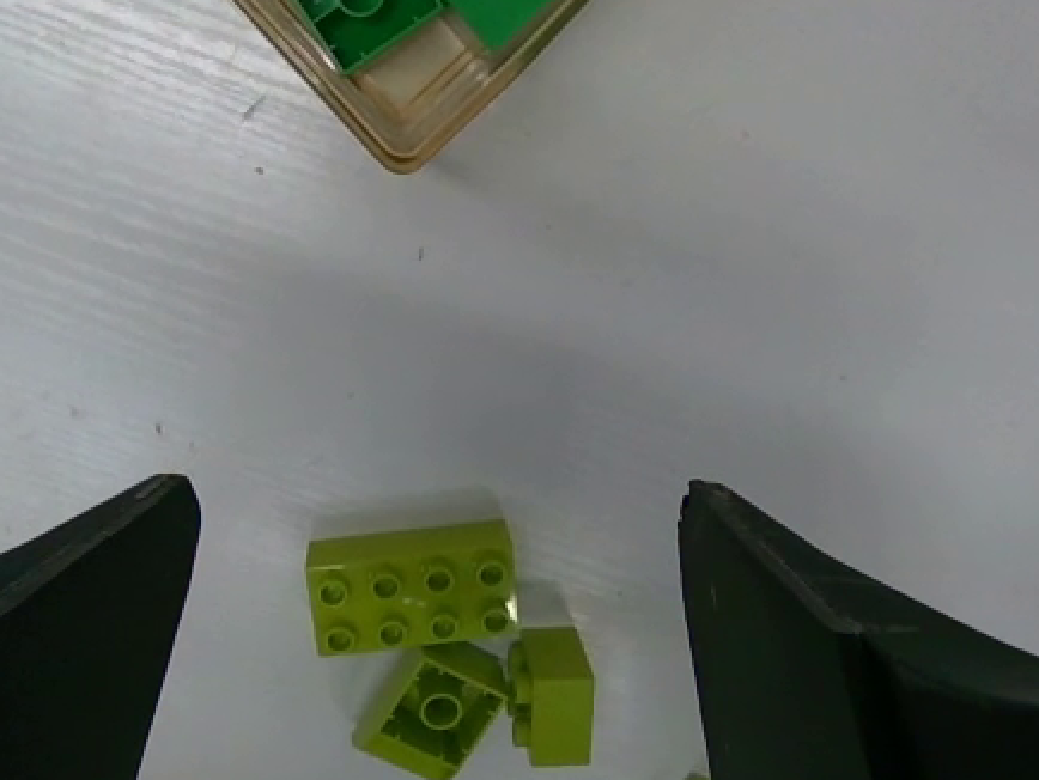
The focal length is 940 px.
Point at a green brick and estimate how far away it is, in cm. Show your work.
Location: (408, 587)
Edges: (311, 599), (513, 576)
Size in pixels = √((513 - 311)² + (599 - 576)²) = 203 px
Real size ≈ 6.1 cm
Distance from the camera = focal length · real size / size in pixels = 940 · 6.1 / 203 = 28.2 cm
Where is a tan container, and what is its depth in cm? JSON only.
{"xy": [408, 104], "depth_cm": 26.4}
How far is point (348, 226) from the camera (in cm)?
27.3
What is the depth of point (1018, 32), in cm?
27.4
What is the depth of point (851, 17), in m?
0.27
